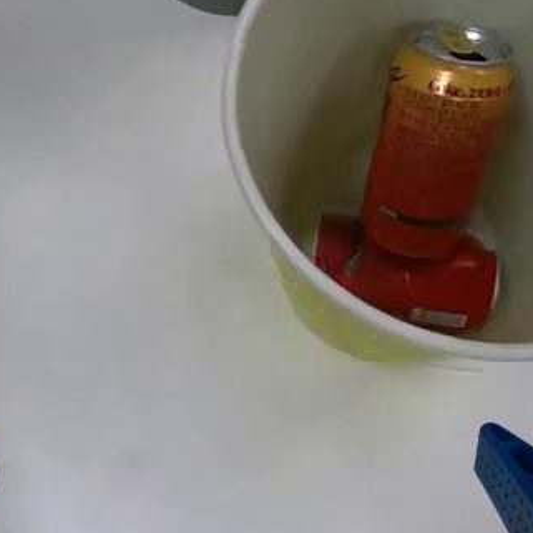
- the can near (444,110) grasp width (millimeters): 60
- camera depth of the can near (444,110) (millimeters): 332
